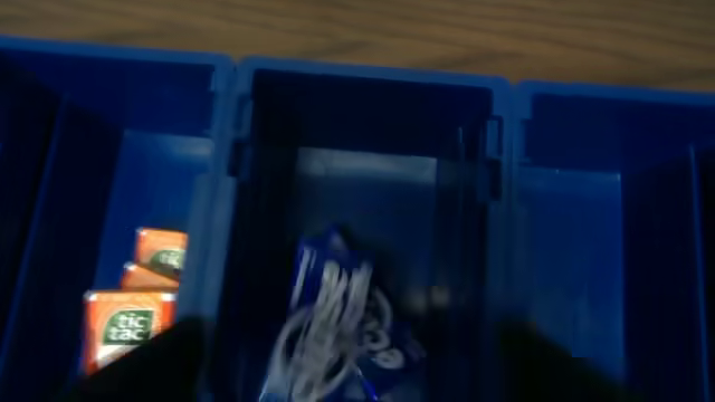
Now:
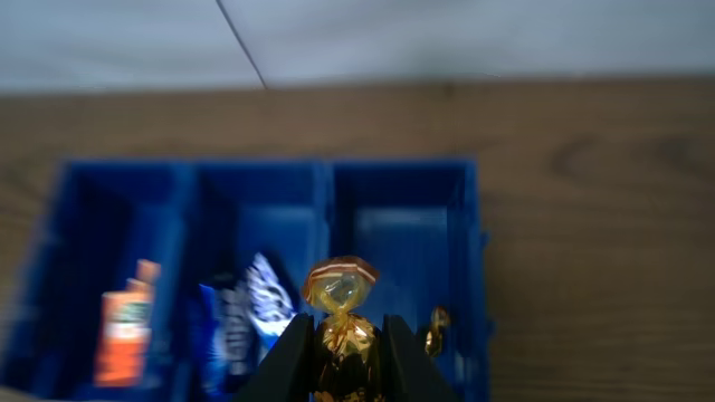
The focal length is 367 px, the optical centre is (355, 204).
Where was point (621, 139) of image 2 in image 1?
out of view
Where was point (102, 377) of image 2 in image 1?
out of view
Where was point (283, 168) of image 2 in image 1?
[425, 88]
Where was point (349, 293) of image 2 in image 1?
moved
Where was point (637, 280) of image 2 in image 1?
out of view
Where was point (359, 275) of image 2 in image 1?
moved
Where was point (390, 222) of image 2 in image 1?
[529, 188]
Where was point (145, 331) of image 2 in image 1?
hidden
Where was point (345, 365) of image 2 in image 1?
moved
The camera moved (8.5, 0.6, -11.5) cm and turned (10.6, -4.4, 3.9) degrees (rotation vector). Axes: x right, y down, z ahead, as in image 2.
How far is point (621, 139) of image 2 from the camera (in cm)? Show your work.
In image 1: out of view, so can't triangulate
Depth by eye ≈ 32.5 cm
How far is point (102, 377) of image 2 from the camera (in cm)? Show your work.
In image 1: out of view, so can't triangulate
Depth by eye ≈ 26.2 cm
